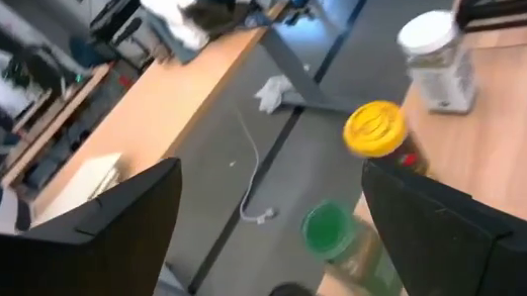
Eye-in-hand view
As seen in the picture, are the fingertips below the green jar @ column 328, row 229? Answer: no
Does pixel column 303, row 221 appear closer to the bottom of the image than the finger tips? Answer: yes
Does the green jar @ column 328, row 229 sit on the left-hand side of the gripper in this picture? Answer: no
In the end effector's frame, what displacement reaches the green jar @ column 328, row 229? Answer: right: 0.052 metres, then down: 0.105 metres, then forward: 0.102 metres
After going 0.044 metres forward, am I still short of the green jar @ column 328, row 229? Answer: yes
